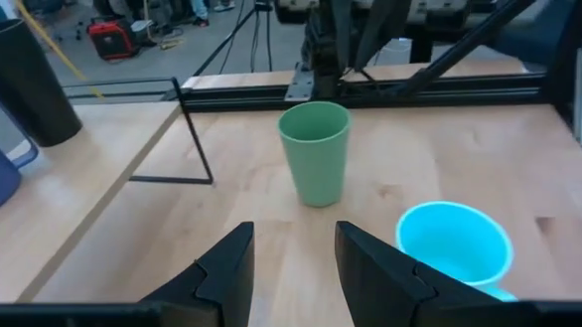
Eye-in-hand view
If a robot asked for the rightmost of the cyan mug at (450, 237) and the green cup picked the cyan mug, did it make a mistake? Answer in JSON. -> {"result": "no"}
Turn the image a quarter turn anticlockwise: which of the green cup or the cyan mug is then nearer the right-hand edge? Answer in JSON. -> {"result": "the cyan mug"}
If the cyan mug and the green cup swapped places, on which side of the cyan mug would the green cup then be in the image, right or left? Answer in JSON. -> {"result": "right"}
If y increases upward from the bottom of the image, is the y of the cyan mug minus the y of the green cup negative or positive? Answer in JSON. -> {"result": "negative"}
